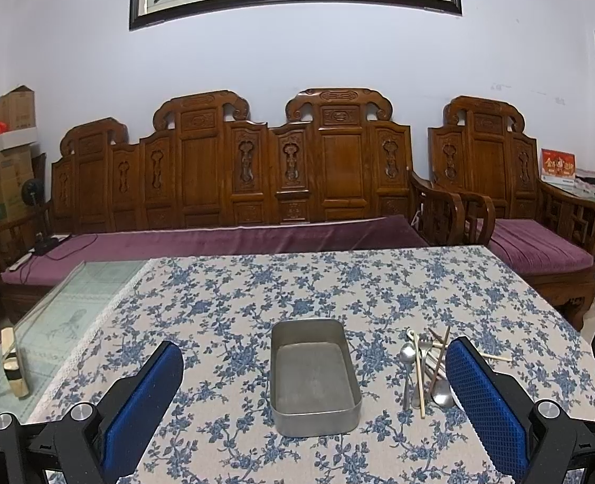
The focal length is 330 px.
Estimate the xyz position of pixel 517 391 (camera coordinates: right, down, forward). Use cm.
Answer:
(6.4, 4.4, 7.2)

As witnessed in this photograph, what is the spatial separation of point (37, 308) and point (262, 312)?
2.203ft

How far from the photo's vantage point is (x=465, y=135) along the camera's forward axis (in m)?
1.481

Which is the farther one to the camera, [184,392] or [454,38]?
[454,38]

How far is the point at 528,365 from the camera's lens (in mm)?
444

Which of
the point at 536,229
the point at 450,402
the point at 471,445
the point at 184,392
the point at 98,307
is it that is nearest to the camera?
the point at 471,445

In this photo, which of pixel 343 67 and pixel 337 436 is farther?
pixel 343 67

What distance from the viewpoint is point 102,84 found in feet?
4.872

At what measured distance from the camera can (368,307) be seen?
67.9cm

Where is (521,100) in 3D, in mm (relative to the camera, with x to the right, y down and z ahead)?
(1265, -825, 1404)

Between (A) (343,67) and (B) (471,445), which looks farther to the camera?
(A) (343,67)

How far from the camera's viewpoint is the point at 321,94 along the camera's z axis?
1483 millimetres

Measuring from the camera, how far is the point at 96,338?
0.587m

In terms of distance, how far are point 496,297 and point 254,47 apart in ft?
5.003

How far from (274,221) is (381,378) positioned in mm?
1175

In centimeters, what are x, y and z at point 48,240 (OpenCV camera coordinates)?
(-145.9, -2.2, 148.7)

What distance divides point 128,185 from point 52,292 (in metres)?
0.951

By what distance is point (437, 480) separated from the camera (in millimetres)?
295

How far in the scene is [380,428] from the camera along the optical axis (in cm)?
39.0

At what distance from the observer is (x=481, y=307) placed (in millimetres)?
635

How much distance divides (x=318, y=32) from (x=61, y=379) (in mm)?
1698

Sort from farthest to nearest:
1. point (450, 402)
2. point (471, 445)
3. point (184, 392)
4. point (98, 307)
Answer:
1. point (98, 307)
2. point (184, 392)
3. point (450, 402)
4. point (471, 445)

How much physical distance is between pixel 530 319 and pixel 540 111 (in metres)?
1.556
